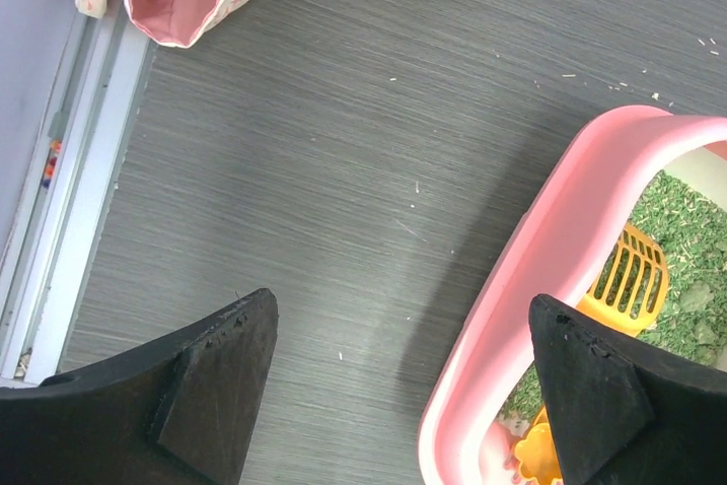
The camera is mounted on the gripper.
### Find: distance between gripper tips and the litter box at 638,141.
0.227m

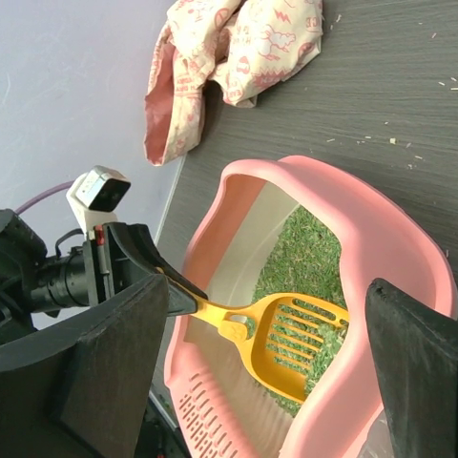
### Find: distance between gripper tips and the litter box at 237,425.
0.364m

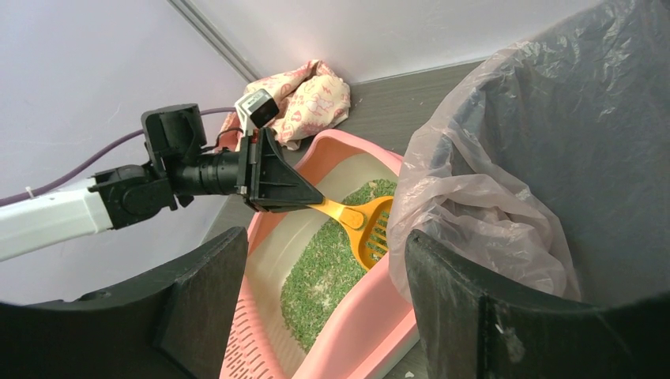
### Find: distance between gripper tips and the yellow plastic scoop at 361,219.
0.260m

